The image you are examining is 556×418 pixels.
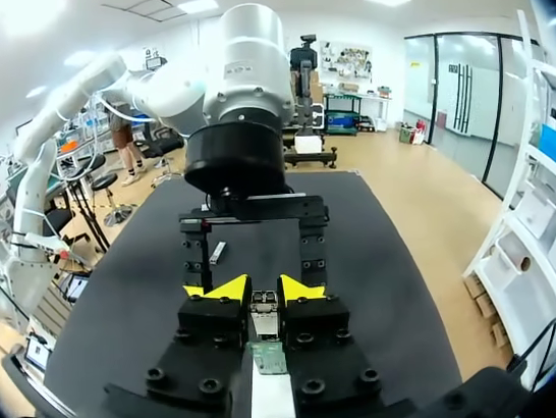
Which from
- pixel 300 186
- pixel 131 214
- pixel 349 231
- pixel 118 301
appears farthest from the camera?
pixel 131 214

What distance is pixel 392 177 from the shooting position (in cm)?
219.6

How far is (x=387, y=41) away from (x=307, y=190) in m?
4.51

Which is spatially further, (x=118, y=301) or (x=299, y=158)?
(x=299, y=158)

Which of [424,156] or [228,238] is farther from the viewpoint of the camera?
[424,156]

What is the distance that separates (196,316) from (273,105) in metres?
0.18

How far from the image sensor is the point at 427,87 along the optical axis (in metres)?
2.89

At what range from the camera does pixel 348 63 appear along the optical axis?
126.57 inches

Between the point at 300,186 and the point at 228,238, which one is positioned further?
the point at 300,186

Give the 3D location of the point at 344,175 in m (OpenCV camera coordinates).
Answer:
(0.209, -0.102, 0.647)

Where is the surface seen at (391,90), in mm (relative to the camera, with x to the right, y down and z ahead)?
(2362, -2405, 3478)

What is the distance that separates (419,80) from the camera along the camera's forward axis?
3017 mm

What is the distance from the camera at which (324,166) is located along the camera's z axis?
95.95 inches

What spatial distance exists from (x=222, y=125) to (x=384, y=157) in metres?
3.06

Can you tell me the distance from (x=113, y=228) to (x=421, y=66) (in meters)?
5.47

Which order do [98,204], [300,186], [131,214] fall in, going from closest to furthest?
[300,186]
[131,214]
[98,204]

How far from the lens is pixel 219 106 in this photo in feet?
0.58

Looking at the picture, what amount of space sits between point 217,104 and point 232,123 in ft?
0.26

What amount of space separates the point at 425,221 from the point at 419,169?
46.61 inches

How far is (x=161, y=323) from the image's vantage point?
0.27 meters

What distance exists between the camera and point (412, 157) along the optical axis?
8.785ft

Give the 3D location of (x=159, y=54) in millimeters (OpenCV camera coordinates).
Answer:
(-2334, -3035, 2941)

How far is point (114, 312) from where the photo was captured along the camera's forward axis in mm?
271
